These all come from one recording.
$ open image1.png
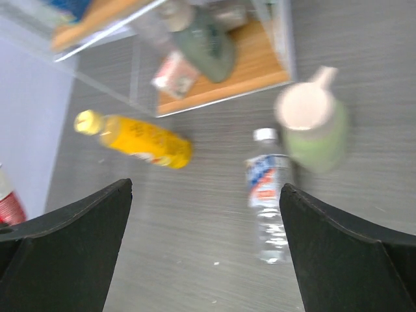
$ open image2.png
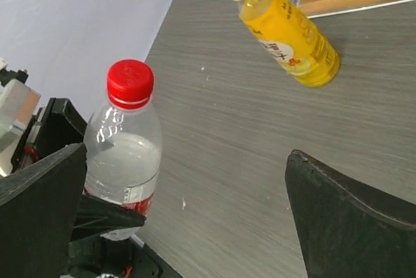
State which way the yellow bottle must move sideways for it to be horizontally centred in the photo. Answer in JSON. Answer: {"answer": "left"}
